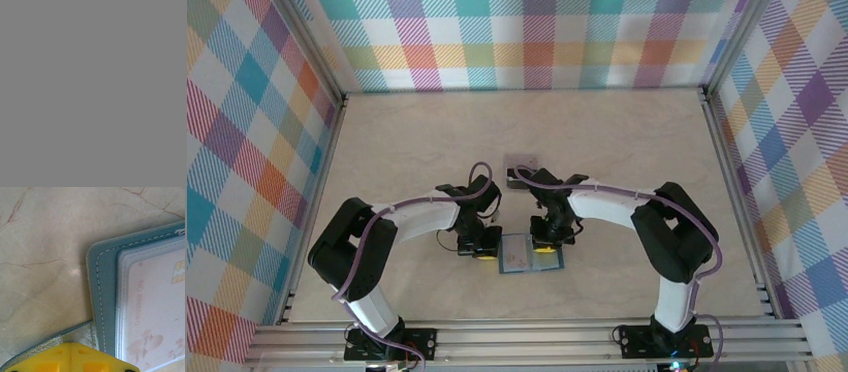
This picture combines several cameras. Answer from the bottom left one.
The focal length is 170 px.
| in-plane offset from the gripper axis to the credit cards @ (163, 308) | 4.7 centimeters to the right; 2.5 centimeters up |
